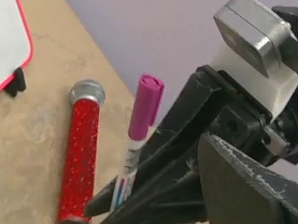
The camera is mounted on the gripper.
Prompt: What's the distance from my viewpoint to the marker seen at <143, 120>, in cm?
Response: Around 22.6 cm

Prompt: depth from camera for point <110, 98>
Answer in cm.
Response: Around 69.8 cm

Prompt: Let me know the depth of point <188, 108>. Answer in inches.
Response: Around 11.2 in

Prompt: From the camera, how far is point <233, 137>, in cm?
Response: Around 26.3 cm

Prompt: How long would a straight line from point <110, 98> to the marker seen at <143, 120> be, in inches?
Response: Around 18.8 in

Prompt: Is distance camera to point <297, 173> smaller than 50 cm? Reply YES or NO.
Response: NO

